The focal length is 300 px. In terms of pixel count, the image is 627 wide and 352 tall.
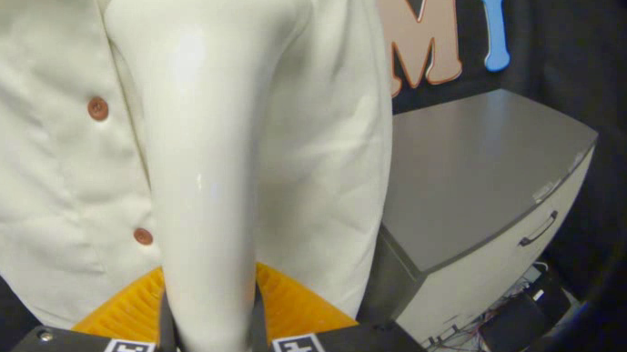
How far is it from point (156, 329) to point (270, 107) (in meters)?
0.131

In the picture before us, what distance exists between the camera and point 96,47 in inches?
4.39

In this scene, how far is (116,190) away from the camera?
0.154 meters

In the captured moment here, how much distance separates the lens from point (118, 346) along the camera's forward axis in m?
0.058

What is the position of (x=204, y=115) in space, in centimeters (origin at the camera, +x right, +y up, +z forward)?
(-3.4, 2.2, 8.7)

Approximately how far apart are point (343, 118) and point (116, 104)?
0.131 meters

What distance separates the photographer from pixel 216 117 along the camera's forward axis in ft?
0.291

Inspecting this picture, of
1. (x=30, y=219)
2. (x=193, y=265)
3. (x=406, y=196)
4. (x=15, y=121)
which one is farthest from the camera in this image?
(x=406, y=196)

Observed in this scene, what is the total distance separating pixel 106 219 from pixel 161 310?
0.111m

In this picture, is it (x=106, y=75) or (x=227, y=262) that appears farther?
(x=106, y=75)

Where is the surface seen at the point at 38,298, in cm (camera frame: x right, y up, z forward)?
(-24.8, -15.7, 17.5)

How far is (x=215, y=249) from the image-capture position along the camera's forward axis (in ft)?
0.300

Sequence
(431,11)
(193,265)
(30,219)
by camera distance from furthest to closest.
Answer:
(431,11) → (30,219) → (193,265)

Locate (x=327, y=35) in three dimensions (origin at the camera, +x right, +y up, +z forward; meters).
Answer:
(0.013, 0.087, 0.150)

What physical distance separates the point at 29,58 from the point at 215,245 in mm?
162

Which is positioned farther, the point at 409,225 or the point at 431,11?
the point at 431,11

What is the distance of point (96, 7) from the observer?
10.1cm

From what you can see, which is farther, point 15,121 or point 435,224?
point 435,224

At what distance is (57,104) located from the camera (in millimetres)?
118

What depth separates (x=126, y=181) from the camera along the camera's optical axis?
0.153 meters

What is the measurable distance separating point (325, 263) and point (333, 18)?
7.51 inches

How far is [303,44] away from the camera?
0.146m

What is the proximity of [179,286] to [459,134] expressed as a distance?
45.2 centimetres
